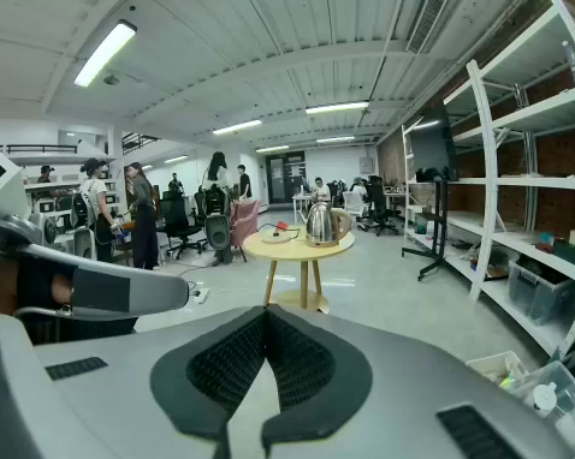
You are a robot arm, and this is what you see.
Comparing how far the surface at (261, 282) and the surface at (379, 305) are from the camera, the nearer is the surface at (379, 305).
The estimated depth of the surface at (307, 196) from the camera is 15.1 feet.
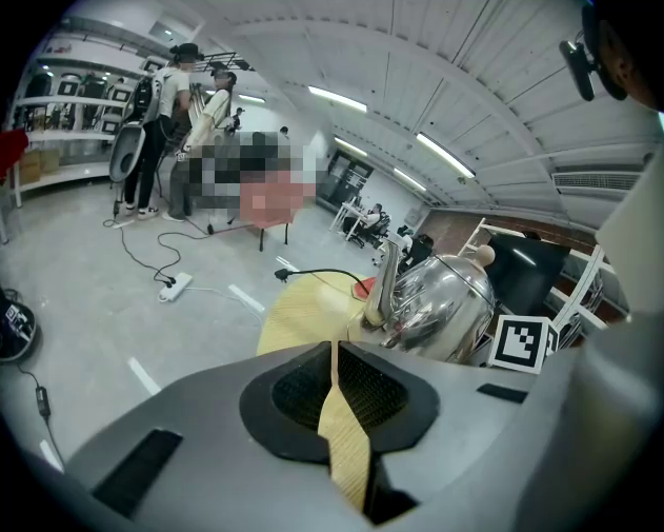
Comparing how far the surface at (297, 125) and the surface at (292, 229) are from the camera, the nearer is the surface at (292, 229).
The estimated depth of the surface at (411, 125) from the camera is 7.7 feet.
